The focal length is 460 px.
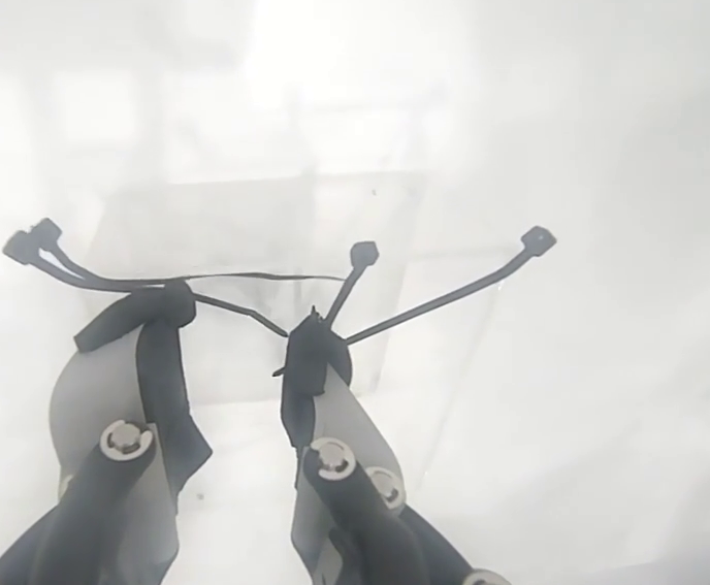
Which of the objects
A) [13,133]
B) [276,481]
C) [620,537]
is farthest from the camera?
[620,537]

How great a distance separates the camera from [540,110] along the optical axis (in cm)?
14.3

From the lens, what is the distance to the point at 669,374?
0.228m

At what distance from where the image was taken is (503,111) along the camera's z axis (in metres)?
0.140

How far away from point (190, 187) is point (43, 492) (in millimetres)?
160

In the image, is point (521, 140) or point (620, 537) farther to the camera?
point (620, 537)

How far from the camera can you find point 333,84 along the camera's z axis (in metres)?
0.122

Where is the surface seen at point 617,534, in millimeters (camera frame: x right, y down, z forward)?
(156, 154, 321)

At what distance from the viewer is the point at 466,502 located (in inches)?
10.15

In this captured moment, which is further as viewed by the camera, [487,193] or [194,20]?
[487,193]

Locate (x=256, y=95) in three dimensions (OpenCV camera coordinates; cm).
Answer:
(-2.6, -4.8, 11.7)

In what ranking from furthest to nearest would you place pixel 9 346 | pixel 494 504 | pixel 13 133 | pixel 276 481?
pixel 494 504, pixel 276 481, pixel 9 346, pixel 13 133

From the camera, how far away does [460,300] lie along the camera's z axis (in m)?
0.174

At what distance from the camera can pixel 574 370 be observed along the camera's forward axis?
0.211 metres

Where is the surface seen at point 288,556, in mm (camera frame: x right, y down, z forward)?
(-39, 156, 252)

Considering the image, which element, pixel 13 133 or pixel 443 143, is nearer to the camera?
pixel 13 133

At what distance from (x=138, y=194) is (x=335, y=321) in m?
0.078

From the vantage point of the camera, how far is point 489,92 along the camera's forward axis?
13.6 cm

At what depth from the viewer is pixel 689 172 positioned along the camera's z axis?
16.9 cm

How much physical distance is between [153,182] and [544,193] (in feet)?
0.373

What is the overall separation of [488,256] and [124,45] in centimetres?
12.2

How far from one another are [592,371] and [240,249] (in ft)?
0.511

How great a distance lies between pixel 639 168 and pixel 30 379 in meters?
0.205
